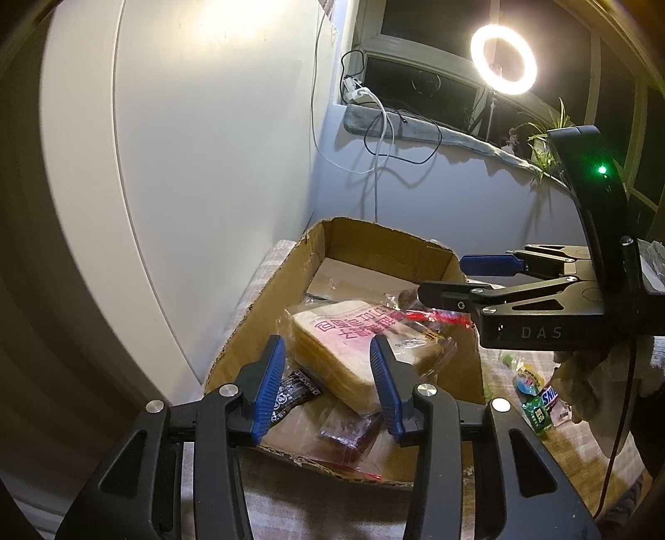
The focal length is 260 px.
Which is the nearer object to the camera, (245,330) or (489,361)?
(245,330)

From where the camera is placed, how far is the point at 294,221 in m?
0.50

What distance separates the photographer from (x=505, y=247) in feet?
2.30

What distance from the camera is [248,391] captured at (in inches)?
3.07

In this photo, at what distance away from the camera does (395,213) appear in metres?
0.71

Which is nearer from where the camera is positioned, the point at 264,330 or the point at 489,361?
the point at 264,330

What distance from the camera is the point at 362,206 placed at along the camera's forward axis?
2.353ft

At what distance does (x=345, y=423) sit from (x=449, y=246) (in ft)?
2.40

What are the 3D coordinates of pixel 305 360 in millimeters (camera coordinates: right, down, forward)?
(-16, 62, 179)

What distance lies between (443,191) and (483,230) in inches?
7.49

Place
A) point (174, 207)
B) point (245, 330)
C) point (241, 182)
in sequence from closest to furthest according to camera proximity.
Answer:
point (174, 207)
point (245, 330)
point (241, 182)

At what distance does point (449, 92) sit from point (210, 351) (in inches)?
60.44

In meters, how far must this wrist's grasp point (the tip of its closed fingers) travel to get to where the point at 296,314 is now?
0.08

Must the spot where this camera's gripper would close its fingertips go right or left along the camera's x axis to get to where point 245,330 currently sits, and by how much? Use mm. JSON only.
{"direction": "left", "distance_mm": 56}

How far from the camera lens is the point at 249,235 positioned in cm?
27.5

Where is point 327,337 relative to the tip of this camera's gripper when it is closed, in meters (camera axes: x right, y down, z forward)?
(0.000, 0.008, 0.042)

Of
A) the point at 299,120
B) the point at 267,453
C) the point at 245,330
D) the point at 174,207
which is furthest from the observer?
the point at 299,120

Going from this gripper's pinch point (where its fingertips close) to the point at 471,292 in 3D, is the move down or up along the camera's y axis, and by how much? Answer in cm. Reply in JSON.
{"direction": "up", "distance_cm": 2.5}

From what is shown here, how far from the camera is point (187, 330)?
0.17 metres

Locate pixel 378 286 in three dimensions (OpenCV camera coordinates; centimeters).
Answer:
(6.1, 1.3, 30.1)

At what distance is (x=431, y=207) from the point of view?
0.68 metres

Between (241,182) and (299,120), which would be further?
(299,120)

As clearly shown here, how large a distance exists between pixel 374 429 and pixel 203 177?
203 millimetres

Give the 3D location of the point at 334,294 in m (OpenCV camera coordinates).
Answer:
(0.008, 0.020, 0.279)

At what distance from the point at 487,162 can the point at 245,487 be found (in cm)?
81.7

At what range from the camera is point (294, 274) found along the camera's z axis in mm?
244

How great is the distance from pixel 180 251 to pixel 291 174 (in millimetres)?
294
